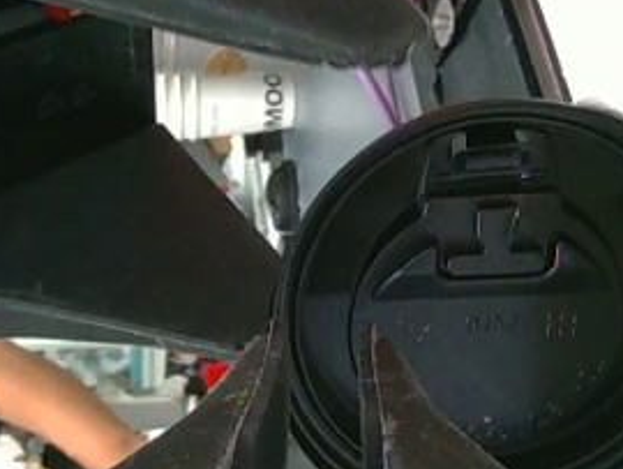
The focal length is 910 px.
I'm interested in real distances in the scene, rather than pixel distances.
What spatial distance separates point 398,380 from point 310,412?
5.3cm

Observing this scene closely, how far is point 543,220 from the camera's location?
0.168 m

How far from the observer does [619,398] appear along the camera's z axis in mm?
176

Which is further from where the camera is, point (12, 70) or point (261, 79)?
point (261, 79)

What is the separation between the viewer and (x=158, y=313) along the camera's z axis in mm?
195

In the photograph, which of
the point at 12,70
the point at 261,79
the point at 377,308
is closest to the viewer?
the point at 377,308

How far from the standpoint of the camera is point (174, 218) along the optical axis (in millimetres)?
212

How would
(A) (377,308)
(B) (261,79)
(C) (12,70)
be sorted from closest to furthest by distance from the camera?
(A) (377,308) < (C) (12,70) < (B) (261,79)

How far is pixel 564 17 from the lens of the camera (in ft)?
1.329

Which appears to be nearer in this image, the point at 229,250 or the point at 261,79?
the point at 229,250

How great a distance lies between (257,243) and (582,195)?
3.00 inches

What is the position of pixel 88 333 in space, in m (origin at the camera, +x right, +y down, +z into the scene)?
(-0.048, 0.021, 0.198)

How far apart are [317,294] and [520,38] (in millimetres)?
322

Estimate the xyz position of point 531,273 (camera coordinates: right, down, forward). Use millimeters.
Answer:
(42, 8, 172)

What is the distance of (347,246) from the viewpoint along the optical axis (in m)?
0.174

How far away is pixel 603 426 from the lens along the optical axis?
175mm

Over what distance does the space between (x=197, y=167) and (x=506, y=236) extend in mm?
86

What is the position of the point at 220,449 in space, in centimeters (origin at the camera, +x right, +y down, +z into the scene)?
(-0.9, 2.2, 9.5)

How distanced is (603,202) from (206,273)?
87 millimetres

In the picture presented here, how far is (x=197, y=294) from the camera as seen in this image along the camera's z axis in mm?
199

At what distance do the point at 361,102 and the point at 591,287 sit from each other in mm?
582

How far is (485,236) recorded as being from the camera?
0.169m
